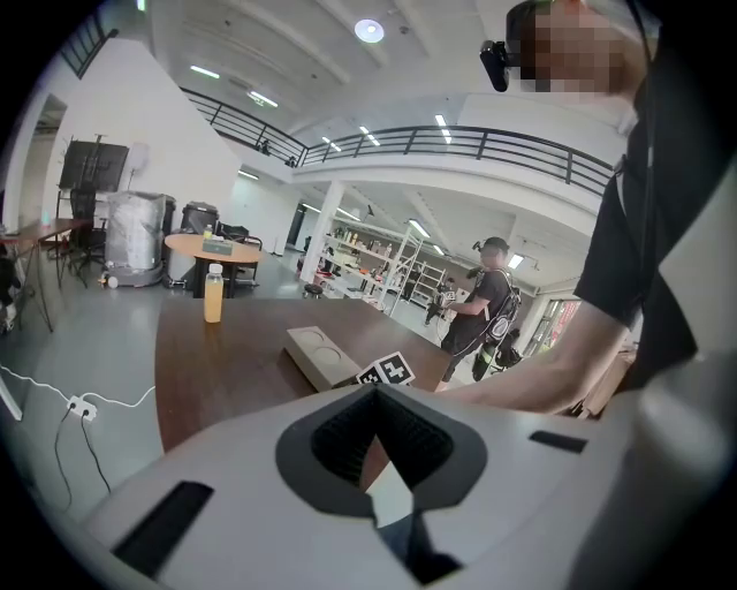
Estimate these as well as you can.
Operator: What distance separates the box at (324, 352) from the camera?
Robot: 49 centimeters
Operator: depth from camera for the spot at (215, 226)
Robot: 228 centimeters
Operator: Find the depth of the spot at (323, 388).
Robot: 40 centimeters
